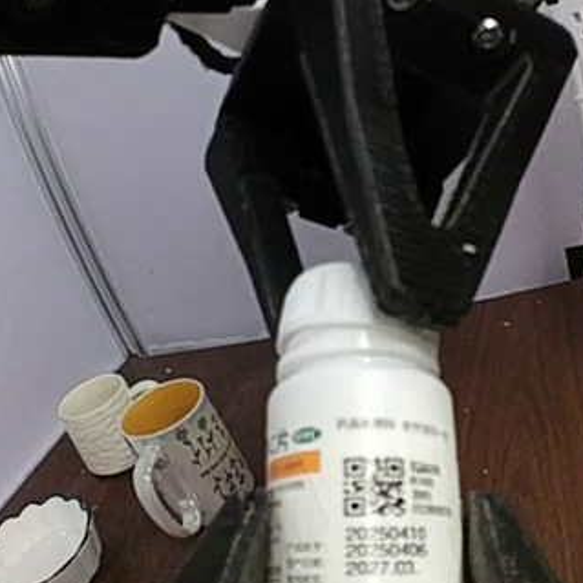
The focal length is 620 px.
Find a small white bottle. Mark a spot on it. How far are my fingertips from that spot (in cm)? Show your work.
Where the fingertips would meet: at (367, 524), depth ≈ 9.3 cm
Small white bottle: at (362, 443), depth ≈ 8.6 cm
Forward = object depth − fingertip depth = 8.6 − 9.3 = -0.7 cm
Right of the fingertips ≈ -0.1 cm
Down from the fingertips ≈ -1.8 cm
Distance = √(forward² + right² + down²) = √((-0.7)² + (-0.1)² + (-1.8)²) = 1.9 cm
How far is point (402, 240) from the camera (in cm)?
10.1
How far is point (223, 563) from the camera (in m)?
0.07
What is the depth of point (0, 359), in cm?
72.4
